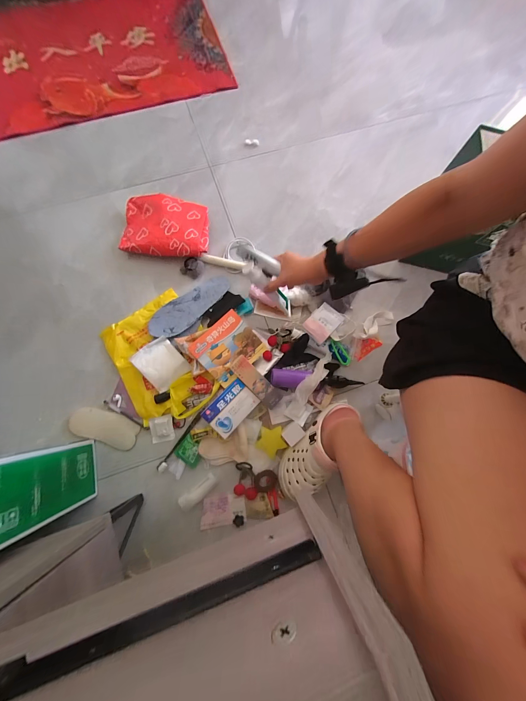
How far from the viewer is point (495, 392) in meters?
0.264

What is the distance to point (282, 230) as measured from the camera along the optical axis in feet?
2.584

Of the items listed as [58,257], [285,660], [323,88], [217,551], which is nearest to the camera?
[285,660]

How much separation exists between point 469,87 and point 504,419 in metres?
1.381

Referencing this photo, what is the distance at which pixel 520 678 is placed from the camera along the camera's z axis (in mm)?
152

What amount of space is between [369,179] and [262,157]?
0.366 meters

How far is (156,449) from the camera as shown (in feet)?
2.036

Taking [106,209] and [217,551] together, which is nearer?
[217,551]

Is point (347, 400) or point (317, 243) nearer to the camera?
point (347, 400)

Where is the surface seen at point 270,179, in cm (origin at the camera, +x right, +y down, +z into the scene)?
(2.5, -56.5, 84.0)

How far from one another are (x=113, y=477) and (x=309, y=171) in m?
1.063

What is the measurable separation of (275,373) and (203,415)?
197mm

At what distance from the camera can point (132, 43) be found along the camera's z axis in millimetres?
1026

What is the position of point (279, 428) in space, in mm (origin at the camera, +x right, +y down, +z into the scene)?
(40, 189, 608)

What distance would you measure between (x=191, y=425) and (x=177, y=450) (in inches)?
2.57

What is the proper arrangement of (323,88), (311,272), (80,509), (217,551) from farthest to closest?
(323,88) → (80,509) → (311,272) → (217,551)

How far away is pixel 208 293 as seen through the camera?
2.315 feet

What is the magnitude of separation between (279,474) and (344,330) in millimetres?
401

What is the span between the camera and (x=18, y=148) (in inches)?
33.54

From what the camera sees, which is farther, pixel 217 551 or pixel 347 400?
pixel 347 400

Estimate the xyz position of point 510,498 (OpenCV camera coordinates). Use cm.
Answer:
(21.4, 12.8, 21.5)

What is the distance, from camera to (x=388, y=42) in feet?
3.364

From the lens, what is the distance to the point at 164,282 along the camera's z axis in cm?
74.1
